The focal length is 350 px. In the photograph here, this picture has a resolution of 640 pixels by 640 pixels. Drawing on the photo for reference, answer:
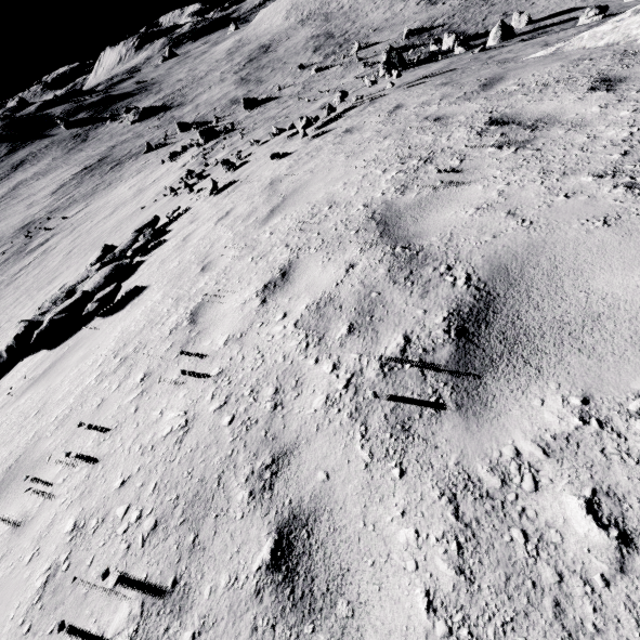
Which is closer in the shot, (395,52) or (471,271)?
(471,271)

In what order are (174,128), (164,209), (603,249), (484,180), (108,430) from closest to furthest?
1. (603,249)
2. (108,430)
3. (484,180)
4. (164,209)
5. (174,128)

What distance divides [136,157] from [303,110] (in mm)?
31967

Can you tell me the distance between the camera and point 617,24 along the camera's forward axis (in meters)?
5.37

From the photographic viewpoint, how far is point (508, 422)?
1417 mm

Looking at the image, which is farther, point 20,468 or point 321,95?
point 321,95

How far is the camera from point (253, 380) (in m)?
2.35

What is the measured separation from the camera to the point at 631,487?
1097mm

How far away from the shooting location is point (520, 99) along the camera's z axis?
175 inches

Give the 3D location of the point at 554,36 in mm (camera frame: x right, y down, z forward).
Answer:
(6330, -7626, 9319)

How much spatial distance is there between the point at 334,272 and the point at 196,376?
1398mm

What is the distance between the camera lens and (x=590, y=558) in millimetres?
1020

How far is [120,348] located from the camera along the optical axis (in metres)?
4.19

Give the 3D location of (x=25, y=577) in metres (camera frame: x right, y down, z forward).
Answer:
(-1.67, 1.46, 1.97)

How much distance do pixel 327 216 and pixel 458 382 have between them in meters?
2.84

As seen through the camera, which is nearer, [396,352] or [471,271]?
[396,352]

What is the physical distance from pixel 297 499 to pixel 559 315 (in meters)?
1.54

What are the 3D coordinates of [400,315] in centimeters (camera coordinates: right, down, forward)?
(51, -3, 220)

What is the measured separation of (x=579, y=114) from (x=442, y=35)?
46.2 metres

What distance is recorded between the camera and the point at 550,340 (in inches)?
63.4

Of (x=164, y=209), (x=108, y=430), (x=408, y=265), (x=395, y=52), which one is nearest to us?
(x=408, y=265)

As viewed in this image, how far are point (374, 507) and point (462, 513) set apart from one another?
0.34 metres

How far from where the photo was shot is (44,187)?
167 feet
